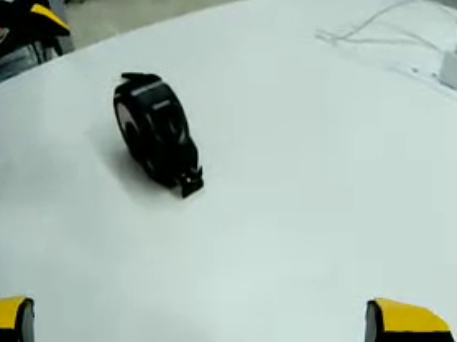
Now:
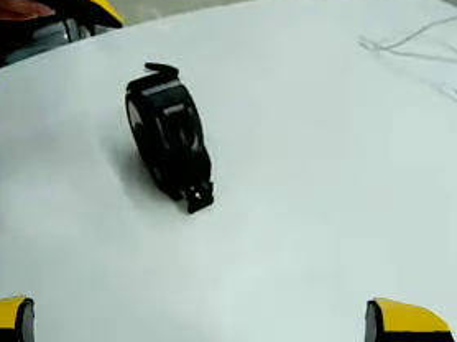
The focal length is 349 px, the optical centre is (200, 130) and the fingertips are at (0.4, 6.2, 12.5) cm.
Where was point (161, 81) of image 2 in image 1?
[146, 82]
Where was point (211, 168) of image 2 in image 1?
[198, 156]
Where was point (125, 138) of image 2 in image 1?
[115, 139]
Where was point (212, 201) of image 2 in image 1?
[203, 185]
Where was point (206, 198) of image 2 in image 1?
[197, 182]
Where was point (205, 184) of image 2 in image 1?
[194, 170]
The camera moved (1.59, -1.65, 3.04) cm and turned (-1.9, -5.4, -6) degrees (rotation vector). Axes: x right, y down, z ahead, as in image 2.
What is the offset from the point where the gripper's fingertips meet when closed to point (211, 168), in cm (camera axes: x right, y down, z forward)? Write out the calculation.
Same point in image 1: (198, 156)
Lens distortion: small
With the camera's turn undone = (198, 156) rotated by (1.9, 5.4, 6) degrees = (229, 146)
Disparity in y = 146 - 168 = -22 px
Pixels from centre = 146 - 130 = 16 px
Depth = (focal length · move down - pixels from centre · move ahead) / disparity = (349 · (-1.65) - 16 · 3.04) / (-22) = (-575.85 - 48.64) / (-22) = -624.49 / (-22) = 28.4 cm
Right of the camera = (x - centre x) · depth / focal length = (211 - 200) · 28.4 / 349 = 0.9 cm
Down from the camera = (y - centre y) · depth / focal length = (168 - 130) · 28.4 / 349 = 3.1 cm
From the fingertips = (right, down, depth) - fingertips = (0.9, 3.1, 28.4) - (0.4, 6.2, 12.5) = (0.5, -3.1, 15.9) cm
Is that point where the fingertips would close? no
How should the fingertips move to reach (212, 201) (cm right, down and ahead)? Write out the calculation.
Same point in image 1: (203, 185)
Lens distortion: small
With the camera's turn undone = (203, 185) rotated by (1.9, 5.4, 6) degrees = (231, 175)
Disparity in y = 175 - 201 = -26 px
Pixels from centre = 175 - 130 = 45 px
Depth = (focal length · move down - pixels from centre · move ahead) / disparity = (349 · (-1.65) - 45 · 3.04) / (-26) = (-575.85 - 136.8) / (-26) = -712.65 / (-26) = 27.4 cm
Right of the camera = (x - centre x) · depth / focal length = (212 - 200) · 27.4 / 349 = 0.9 cm
Down from the camera = (y - centre y) · depth / focal length = (201 - 130) · 27.4 / 349 = 5.6 cm
From the fingertips = (right, down, depth) - fingertips = (0.9, 5.6, 27.4) - (0.4, 6.2, 12.5) = (0.5, -0.6, 14.9) cm
Is that point where the fingertips would close? no
